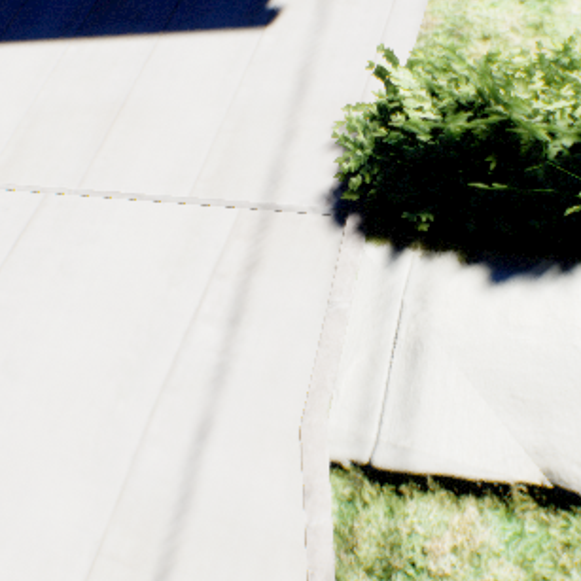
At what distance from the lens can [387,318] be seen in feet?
12.2

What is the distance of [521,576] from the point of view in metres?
2.88

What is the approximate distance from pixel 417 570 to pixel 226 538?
1135 millimetres

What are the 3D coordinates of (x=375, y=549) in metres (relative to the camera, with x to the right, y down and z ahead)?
(0.47, 1.31, 3.24)

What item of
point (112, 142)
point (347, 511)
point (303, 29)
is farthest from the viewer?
point (112, 142)

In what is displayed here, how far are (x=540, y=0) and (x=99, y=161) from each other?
13.3 feet

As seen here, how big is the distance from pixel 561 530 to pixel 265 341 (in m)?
2.07

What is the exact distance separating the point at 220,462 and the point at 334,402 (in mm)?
795

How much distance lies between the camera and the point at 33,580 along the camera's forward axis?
4.18 m

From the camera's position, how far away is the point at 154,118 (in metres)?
5.66

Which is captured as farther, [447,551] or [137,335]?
[137,335]

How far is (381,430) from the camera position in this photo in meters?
3.46

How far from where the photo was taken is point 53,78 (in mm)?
6648

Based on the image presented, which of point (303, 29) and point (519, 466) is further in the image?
point (303, 29)

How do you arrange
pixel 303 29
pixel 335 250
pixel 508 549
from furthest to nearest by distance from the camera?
pixel 303 29, pixel 335 250, pixel 508 549

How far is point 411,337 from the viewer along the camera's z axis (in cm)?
360

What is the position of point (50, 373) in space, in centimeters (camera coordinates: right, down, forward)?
(-167, 56, 480)

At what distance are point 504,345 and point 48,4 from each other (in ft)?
22.5

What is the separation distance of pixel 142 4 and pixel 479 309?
522 centimetres

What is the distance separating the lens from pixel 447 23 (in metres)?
4.60

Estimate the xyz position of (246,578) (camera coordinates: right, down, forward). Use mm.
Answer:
(-192, 1527, 3551)

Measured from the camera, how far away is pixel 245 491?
3.75 m
